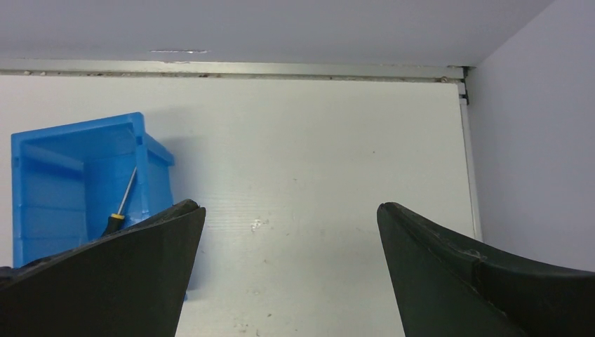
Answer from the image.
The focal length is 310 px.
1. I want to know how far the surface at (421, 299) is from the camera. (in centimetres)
About 10.1 cm from the camera.
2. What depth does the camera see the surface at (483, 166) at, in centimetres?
Roughly 50.4 cm from the viewpoint.
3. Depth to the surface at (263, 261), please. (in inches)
The depth is 17.5 in.
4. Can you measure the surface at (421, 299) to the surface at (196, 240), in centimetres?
Somewhere around 9.9 cm.
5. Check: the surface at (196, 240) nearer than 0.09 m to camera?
no
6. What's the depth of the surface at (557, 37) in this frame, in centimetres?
Looks like 37.0 cm.
